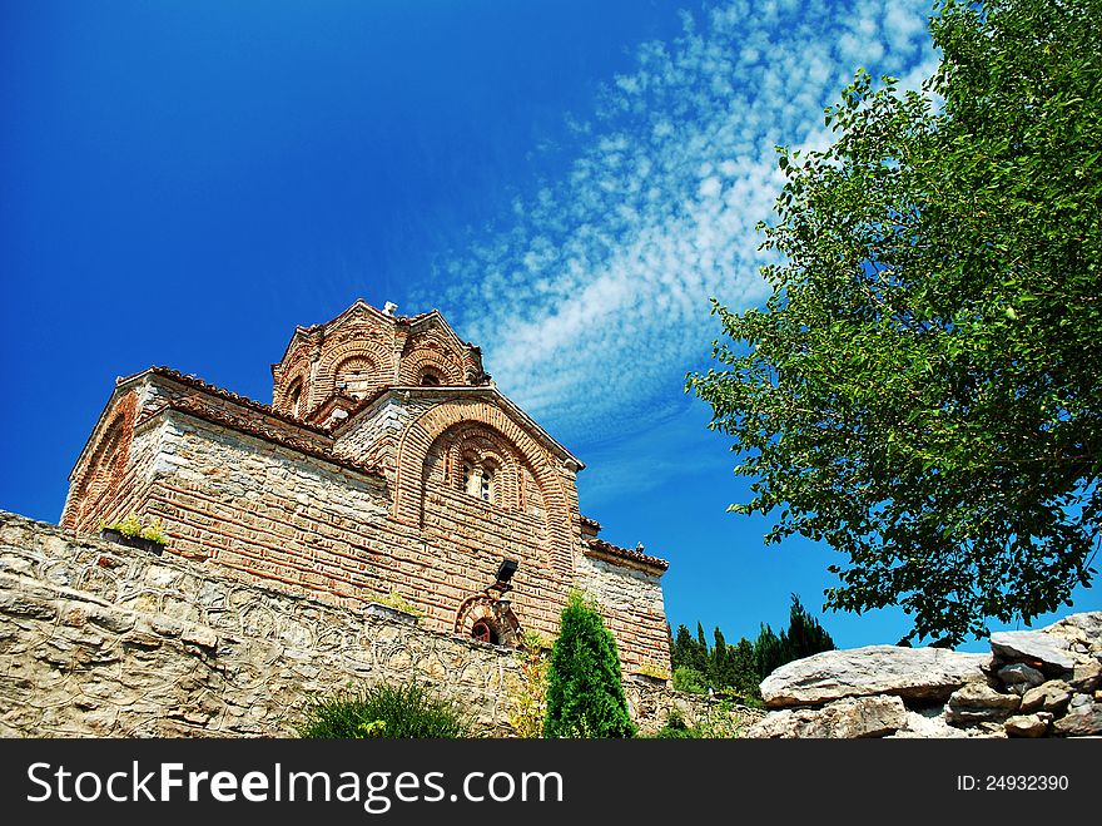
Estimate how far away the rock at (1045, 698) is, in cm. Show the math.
Opposite edges: (1021, 698), (1071, 696)
Actual size ≈ 35.1 cm
Size in pixels = √((1071 − 1021)² + (698 − 696)²) = 50 px
Focal length ≈ 780 px
Depth = focal length × actual size / size in pixels = 780 × 35.1 / 50 = 547.6 cm
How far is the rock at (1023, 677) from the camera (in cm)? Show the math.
Opposite edges: (997, 677), (1044, 677)
Actual size ≈ 34.7 cm
Size in pixels = 1044 − 997 = 47 px
Depth = focal length × actual size / size in pixels = 780 × 34.7 / 47 = 575.9 cm
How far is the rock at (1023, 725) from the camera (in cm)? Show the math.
Opposite edges: (1002, 725), (1049, 725)
Actual size ≈ 33.0 cm
Size in pixels = 1049 − 1002 = 47 px
Depth = focal length × actual size / size in pixels = 780 × 33.0 / 47 = 547.7 cm
